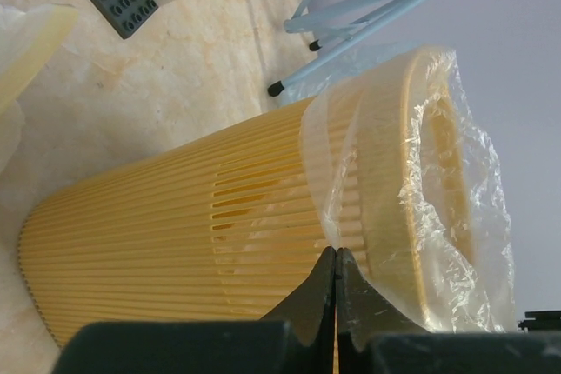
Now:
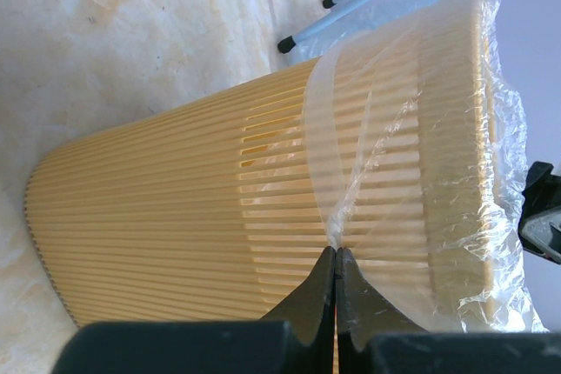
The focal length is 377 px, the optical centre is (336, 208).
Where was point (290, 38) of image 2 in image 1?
[279, 83]
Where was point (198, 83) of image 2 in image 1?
[195, 132]
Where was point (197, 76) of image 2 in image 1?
[193, 125]
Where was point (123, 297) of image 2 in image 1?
hidden
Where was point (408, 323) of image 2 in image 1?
on the gripper
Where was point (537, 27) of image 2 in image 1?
[510, 61]
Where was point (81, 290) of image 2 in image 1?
hidden
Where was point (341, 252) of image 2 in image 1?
on the gripper
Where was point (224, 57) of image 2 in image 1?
[218, 106]
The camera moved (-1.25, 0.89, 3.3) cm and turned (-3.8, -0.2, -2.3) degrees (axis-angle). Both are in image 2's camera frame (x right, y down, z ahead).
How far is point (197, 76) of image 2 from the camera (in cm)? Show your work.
Match in image 1: (193, 125)
Lens distortion: small
Without the rotation = (193, 125) rotated by (3.8, 0.2, 2.3) degrees = (196, 93)
Shift in y = 93 - 76 = 17 px
Pixels from centre = 93 - 208 = -115 px
Depth = (focal length * move down - pixels from centre * move ahead) / shift = (377 * 0.89 - (-115) * 3.3) / 17 = (335.53 - (-379.5)) / 17 = 715.03 / 17 = 42.1 cm
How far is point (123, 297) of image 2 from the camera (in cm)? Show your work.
Match in image 1: hidden, so can't triangulate
Depth by eye: about 22.9 cm
